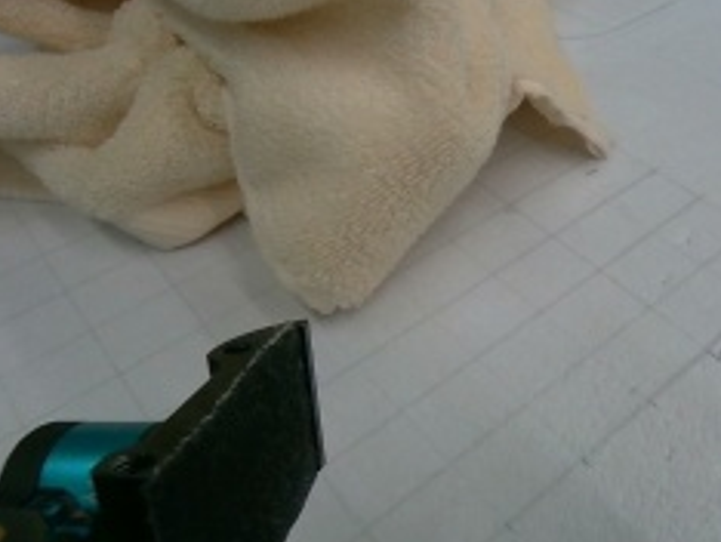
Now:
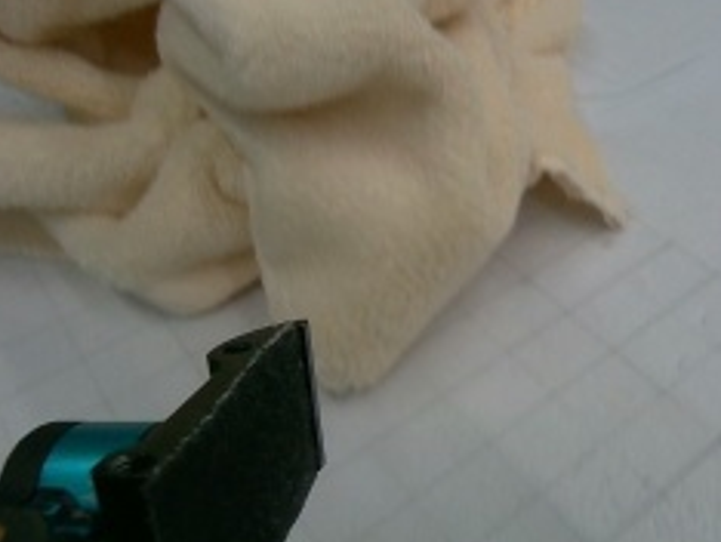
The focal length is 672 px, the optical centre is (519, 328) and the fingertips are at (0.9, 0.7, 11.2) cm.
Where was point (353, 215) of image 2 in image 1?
[333, 126]
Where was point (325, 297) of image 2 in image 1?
[307, 210]
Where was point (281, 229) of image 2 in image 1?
[262, 143]
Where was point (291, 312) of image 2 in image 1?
[275, 232]
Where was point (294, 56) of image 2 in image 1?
out of view
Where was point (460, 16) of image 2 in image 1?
out of view
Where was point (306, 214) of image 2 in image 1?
[286, 126]
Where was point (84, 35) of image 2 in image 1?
out of view
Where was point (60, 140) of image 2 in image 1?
[34, 65]
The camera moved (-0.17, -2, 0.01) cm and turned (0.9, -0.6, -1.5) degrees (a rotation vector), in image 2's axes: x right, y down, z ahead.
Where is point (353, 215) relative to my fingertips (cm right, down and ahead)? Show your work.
Same point in image 1: (333, 126)
Lens distortion: small
Without the rotation = (333, 126) rotated by (-0.9, 0.6, 1.5) degrees = (347, 133)
Parallax in y = 133 - 215 = -82 px
Pixels from centre = 133 - 328 = -195 px
Depth = (focal length × move down - pixels from centre × move ahead) / parallax = (672 × (-2) - (-195) × 0.01) / (-82) = (-1344 - (-1.95)) / (-82) = -1342.05 / (-82) = 16.4 cm
Right of the camera = (x - centre x) × depth / focal length = (353 - 519) × 16.4 / 672 = -4.1 cm
Down from the camera = (y - centre y) × depth / focal length = (215 - 328) × 16.4 / 672 = -2.8 cm
From the fingertips = (right, down, depth) - fingertips = (-4.1, -2.8, 16.4) - (0.9, 0.7, 11.2) = (-5.0, -3.5, 5.2) cm
If I closed now, would that point be between the fingertips? no
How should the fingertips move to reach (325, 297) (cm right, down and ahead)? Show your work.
Same point in image 1: (307, 210)
Lens distortion: small
Without the rotation = (307, 210) rotated by (-0.9, 0.6, 1.5) degrees = (318, 216)
Parallax in y = 216 - 297 = -81 px
Pixels from centre = 216 - 328 = -112 px
Depth = (focal length × move down - pixels from centre × move ahead) / parallax = (672 × (-2) - (-112) × 0.01) / (-81) = (-1344 - (-1.12)) / (-81) = -1342.88 / (-81) = 16.6 cm
Right of the camera = (x - centre x) × depth / focal length = (325 - 519) × 16.6 / 672 = -4.8 cm
Down from the camera = (y - centre y) × depth / focal length = (297 - 328) × 16.6 / 672 = -0.8 cm
From the fingertips = (right, down, depth) - fingertips = (-4.8, -0.8, 16.6) - (0.9, 0.7, 11.2) = (-5.7, -1.5, 5.4) cm
If I closed now, would that point be between the fingertips? no
